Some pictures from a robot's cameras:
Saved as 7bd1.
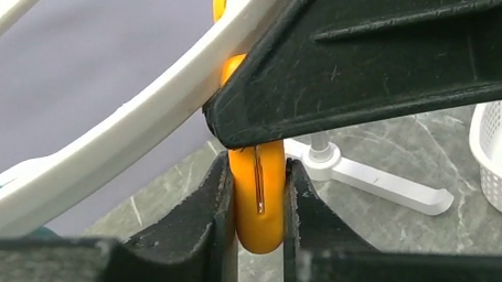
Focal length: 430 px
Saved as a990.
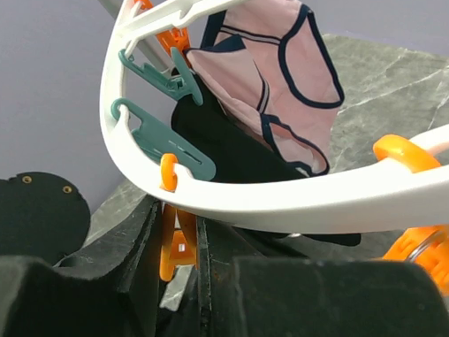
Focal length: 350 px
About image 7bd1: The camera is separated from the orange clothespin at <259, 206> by 12 cm.
